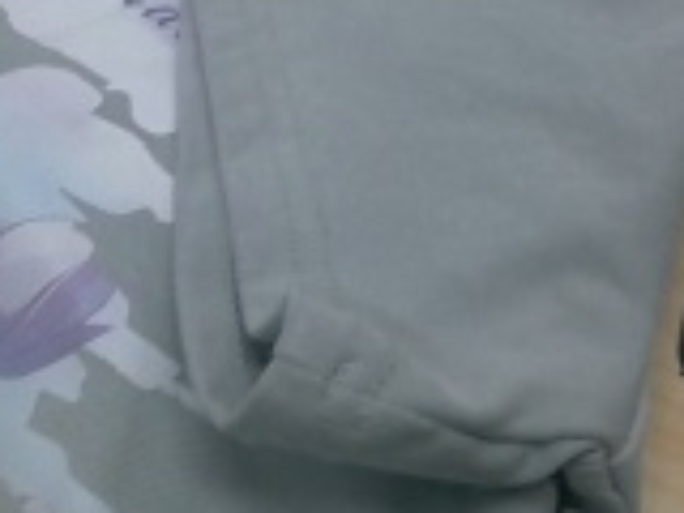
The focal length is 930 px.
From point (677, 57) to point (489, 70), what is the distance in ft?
0.124

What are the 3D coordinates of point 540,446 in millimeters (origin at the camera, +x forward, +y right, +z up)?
(146, 29, -28)

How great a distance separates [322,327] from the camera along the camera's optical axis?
5.59 inches

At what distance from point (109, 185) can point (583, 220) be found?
9.1 centimetres

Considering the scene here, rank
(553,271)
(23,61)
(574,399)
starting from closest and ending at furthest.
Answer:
(574,399), (553,271), (23,61)

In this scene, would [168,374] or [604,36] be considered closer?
[168,374]

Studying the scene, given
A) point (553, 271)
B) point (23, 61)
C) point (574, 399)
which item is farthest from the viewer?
point (23, 61)

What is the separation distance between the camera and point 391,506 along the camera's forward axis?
15.6cm

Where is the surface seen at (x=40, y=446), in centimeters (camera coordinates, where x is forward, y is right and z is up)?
(15.8, -5.2, -3.2)

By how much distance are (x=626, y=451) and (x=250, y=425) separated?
0.186ft

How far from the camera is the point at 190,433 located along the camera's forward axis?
0.160 m

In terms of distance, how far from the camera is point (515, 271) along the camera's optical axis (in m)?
0.175

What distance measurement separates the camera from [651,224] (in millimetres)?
177

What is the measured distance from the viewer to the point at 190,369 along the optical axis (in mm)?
159

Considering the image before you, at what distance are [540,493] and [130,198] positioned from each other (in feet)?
0.298

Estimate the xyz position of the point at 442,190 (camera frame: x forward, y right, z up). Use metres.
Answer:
(0.189, 0.020, 0.014)

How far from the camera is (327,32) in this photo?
212mm

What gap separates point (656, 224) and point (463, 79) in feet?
0.174

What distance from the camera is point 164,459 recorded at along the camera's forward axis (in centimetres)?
15.8

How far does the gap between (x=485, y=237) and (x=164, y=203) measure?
6.2 cm

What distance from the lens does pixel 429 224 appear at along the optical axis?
184 mm

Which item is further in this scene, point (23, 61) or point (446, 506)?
point (23, 61)

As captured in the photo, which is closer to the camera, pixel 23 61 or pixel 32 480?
pixel 32 480
